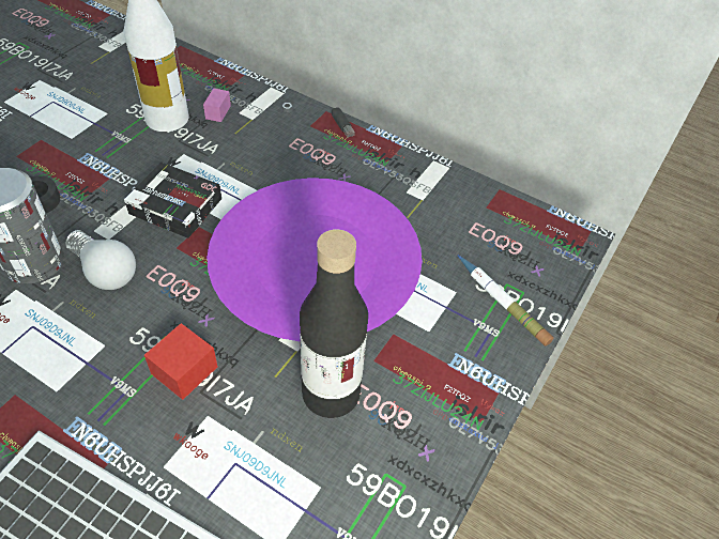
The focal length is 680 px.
What's the depth of the marker at [508, 303] in this frame? Answer: Around 76.3 cm.
How far away does the block at [217, 105] sit from the point where this was shot? Answer: Around 93.6 cm.
So is the plug at [342, 122] further from the camera than 200 cm, would you say? Answer: No.
Which object, pixel [91, 495] or pixel [567, 399], has more distance to the camera? Answer: Pixel [567, 399].
Say the depth of pixel [35, 44]. Answer: Around 104.7 cm.
Nearer to camera: pixel [550, 200], or pixel [30, 171]? Answer: Pixel [30, 171].
Work out how far pixel [253, 138] is from the camera's viewpoint. Answer: Around 93.5 cm.
Can you tell if pixel [128, 280] is more than 30 cm away from the camera? Answer: Yes.
